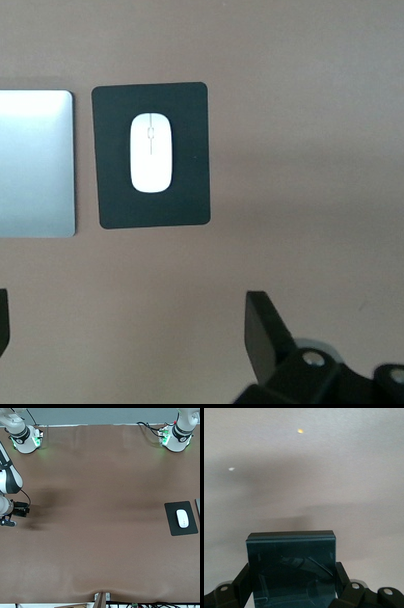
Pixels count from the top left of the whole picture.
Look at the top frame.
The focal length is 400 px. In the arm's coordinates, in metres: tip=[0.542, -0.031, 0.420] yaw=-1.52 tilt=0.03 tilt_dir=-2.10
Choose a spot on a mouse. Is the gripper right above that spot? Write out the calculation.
Mouse: pixel (152, 152)
Where the gripper would land: (136, 172)
Error right in the picture ≈ 0.021 m
Error up in the picture ≈ 0.029 m
Picture right, in the arm's axes = (cos(yaw), sin(yaw)) = (cos(-1.52), sin(-1.52)) = (0.051, -0.999)
Picture up, in the arm's axes = (-sin(yaw), cos(yaw)) = (0.999, 0.051)
Move = error right × picture right + error up × picture up = 0.021 × (0.051, -0.999) + 0.029 × (0.999, 0.051) = (0.030, -0.019) m
Target = tip + move = (0.542, -0.031) + (0.030, -0.019) = (0.572, -0.050) m
Length of the move = √(0.030² + (-0.019)²) = 0.036 m
Lined up (within 0.02 m)? 0.036 ≥ 0.02, so no
